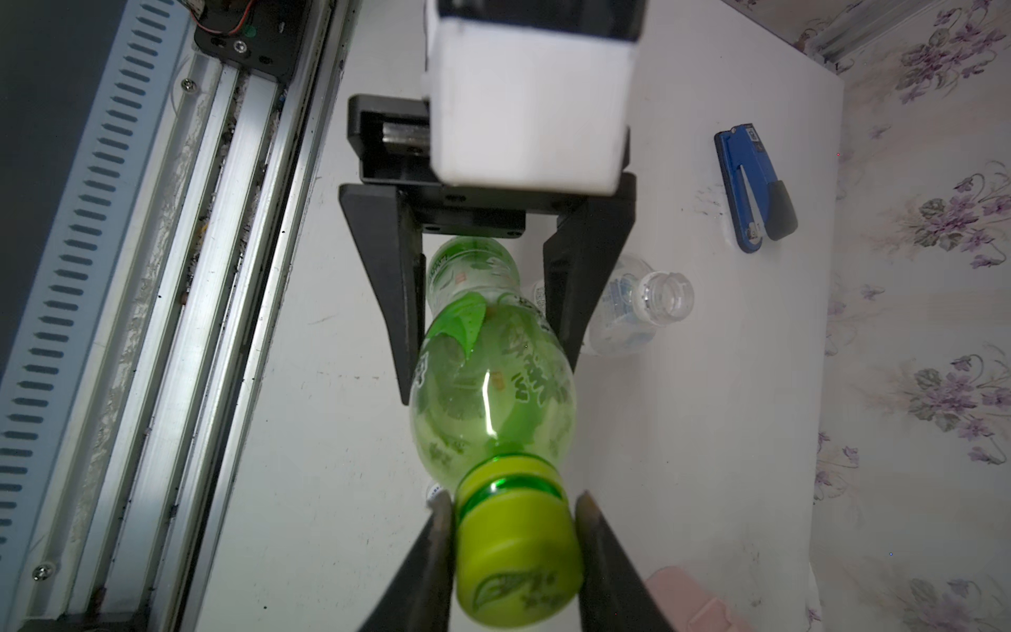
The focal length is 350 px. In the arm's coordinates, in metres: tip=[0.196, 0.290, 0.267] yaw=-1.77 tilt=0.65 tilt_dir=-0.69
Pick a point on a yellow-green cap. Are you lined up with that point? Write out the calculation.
Yellow-green cap: pixel (517, 553)
Where the gripper would land if it went straight down: (511, 516)
Offset right in the picture ≈ -0.007 m
Offset up in the picture ≈ 0.004 m
Picture right, in the arm's axes = (cos(yaw), sin(yaw)) = (cos(-1.77), sin(-1.77)) = (-0.198, -0.980)
Picture up, in the arm's axes = (-sin(yaw), cos(yaw)) = (0.980, -0.198)
Move = offset right × picture right + offset up × picture up = -0.007 × (-0.198, -0.980) + 0.004 × (0.980, -0.198) = (0.005, 0.006) m
Target = tip + move = (0.196, 0.290) + (0.005, 0.006) = (0.201, 0.296) m
Length of the move = √(0.005² + 0.006²) = 0.008 m
Lined up (within 0.02 m)? 0.008 < 0.02, so yes
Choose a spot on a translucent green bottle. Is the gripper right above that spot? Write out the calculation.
Translucent green bottle: pixel (493, 383)
Where the gripper would land if it went straight down: (511, 516)
Offset right in the picture ≈ -0.005 m
Offset up in the picture ≈ 0.033 m
Picture right, in the arm's axes = (cos(yaw), sin(yaw)) = (cos(-1.77), sin(-1.77)) = (-0.198, -0.980)
Picture up, in the arm's axes = (-sin(yaw), cos(yaw)) = (0.980, -0.198)
Move = offset right × picture right + offset up × picture up = -0.005 × (-0.198, -0.980) + 0.033 × (0.980, -0.198) = (0.033, -0.002) m
Target = tip + move = (0.196, 0.290) + (0.033, -0.002) = (0.229, 0.288) m
Length of the move = √(0.033² + (-0.002)²) = 0.033 m
Lined up (within 0.02 m)? 0.033 ≥ 0.02, so no
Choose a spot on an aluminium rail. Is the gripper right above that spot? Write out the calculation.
Aluminium rail: pixel (179, 306)
Where the gripper would land if it went straight down: (511, 516)
Offset right in the picture ≈ -0.194 m
Offset up in the picture ≈ 0.074 m
Picture right, in the arm's axes = (cos(yaw), sin(yaw)) = (cos(-1.77), sin(-1.77)) = (-0.198, -0.980)
Picture up, in the arm's axes = (-sin(yaw), cos(yaw)) = (0.980, -0.198)
Move = offset right × picture right + offset up × picture up = -0.194 × (-0.198, -0.980) + 0.074 × (0.980, -0.198) = (0.111, 0.175) m
Target = tip + move = (0.196, 0.290) + (0.111, 0.175) = (0.307, 0.465) m
Length of the move = √(0.111² + 0.175²) = 0.207 m
Lined up (within 0.02 m)? 0.207 ≥ 0.02, so no
